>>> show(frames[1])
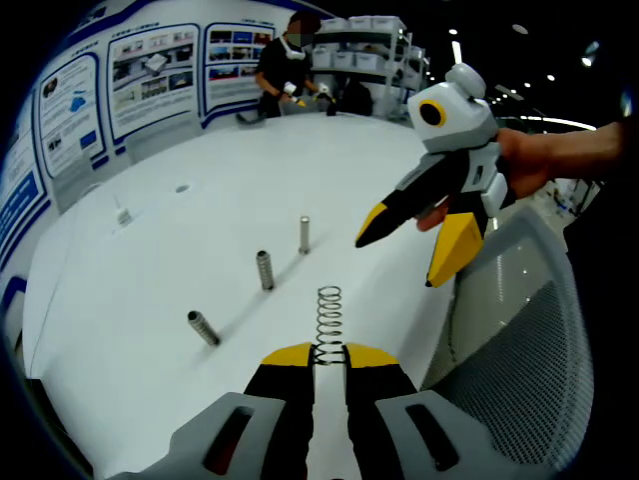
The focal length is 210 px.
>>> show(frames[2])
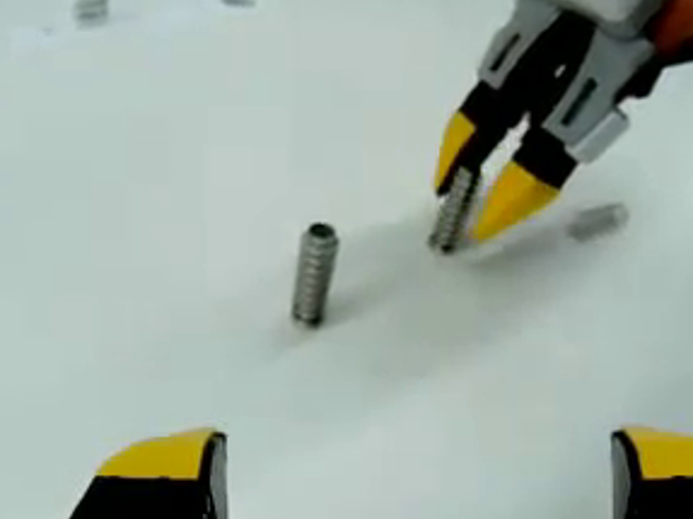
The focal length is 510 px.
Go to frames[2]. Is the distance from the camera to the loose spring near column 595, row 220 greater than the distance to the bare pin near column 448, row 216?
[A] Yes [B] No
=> [A]
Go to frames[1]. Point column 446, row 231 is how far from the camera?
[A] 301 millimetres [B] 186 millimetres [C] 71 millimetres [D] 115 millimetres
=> [D]
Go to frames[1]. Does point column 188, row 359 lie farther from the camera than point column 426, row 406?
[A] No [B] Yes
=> [B]
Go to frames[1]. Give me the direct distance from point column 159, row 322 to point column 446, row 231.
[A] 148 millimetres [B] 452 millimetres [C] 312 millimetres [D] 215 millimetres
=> [C]
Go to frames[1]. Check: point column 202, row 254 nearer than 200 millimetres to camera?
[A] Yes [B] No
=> [B]
